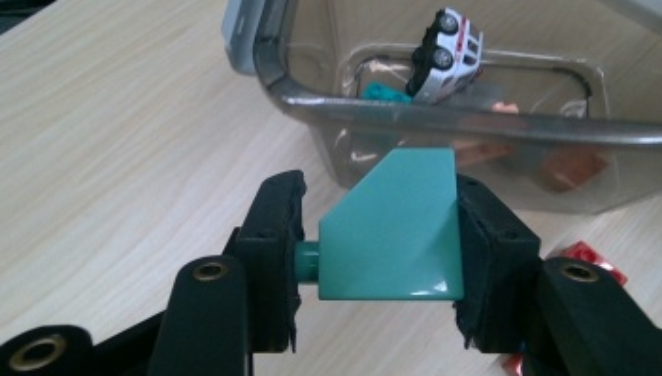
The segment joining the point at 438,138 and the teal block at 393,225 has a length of 8 cm.
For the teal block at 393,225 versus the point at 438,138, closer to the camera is the teal block at 393,225.
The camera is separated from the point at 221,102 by 31 cm.
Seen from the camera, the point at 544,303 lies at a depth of 7 cm.
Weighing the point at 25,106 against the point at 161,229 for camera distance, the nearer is the point at 161,229.
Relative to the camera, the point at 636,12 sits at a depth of 32 cm.
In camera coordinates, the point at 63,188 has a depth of 30 cm.
